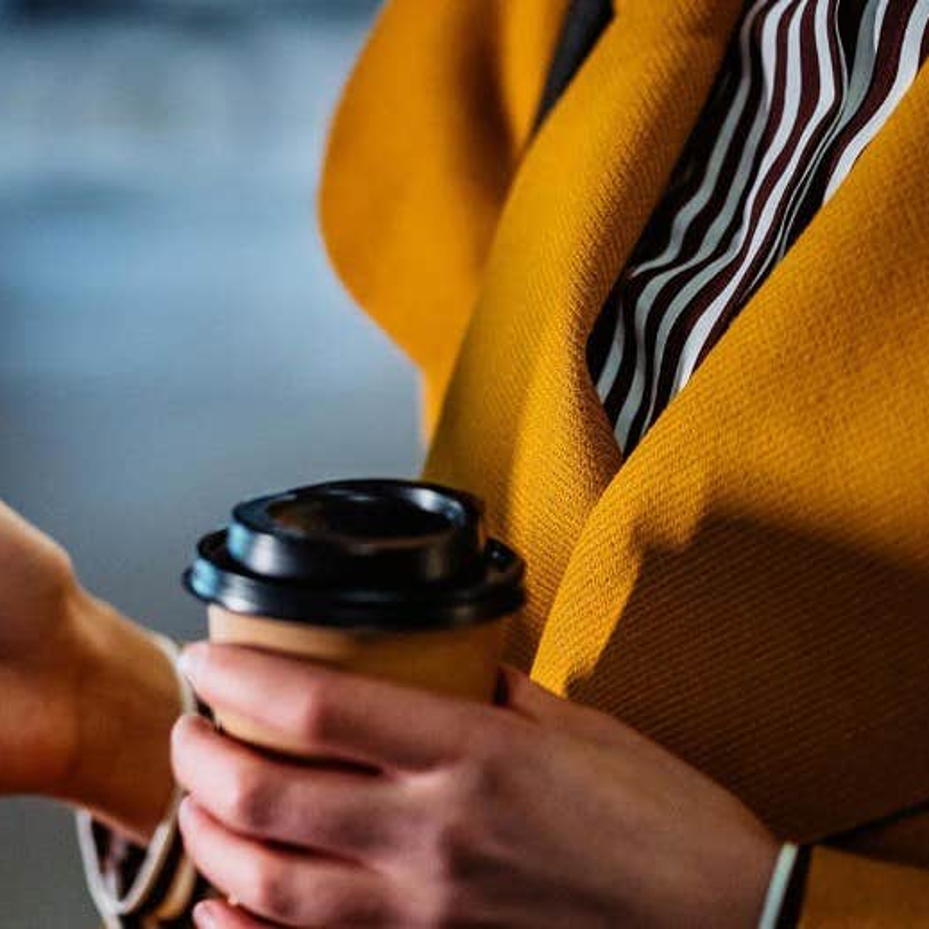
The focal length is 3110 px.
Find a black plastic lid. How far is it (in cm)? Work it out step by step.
Location: (360, 559)
Edge pixels: (196, 553), (523, 564)
Apparent size = sqrt((523 - 196)^2 + (564 - 553)^2) = 327 px
Real size: about 8.9 cm
Distance from the camera = focal length * real size / apparent size = 3110 * 8.9 / 327 = 84.6 cm
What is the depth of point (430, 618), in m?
0.834
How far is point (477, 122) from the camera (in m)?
1.249
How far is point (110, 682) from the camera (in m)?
1.226
